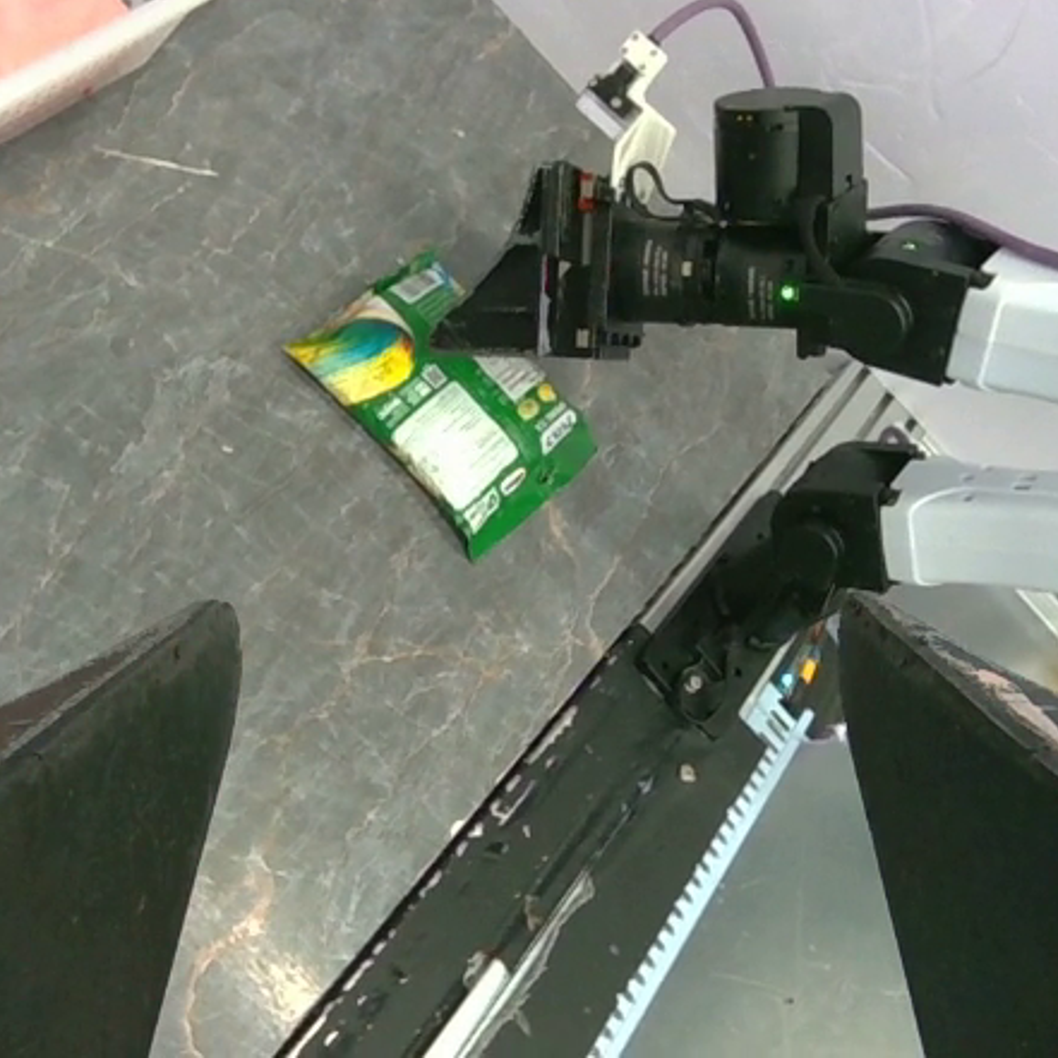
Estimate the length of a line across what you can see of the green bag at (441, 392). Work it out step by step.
Actual span ≈ 16.1 cm
Endpoints: (359, 300), (543, 506)
Apparent span = sqrt((543 - 359)^2 + (506 - 300)^2) = 276 px
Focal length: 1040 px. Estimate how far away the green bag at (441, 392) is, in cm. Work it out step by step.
Distance from the camera = focal length * actual span / apparent span = 1040 * 16.1 / 276 = 60.7 cm
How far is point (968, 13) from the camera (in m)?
0.702
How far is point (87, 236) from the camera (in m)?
0.555
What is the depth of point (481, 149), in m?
0.757
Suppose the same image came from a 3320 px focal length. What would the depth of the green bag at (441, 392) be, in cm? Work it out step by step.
Distance from the camera = focal length * actual span / apparent span = 3320 * 16.1 / 276 = 193.7 cm
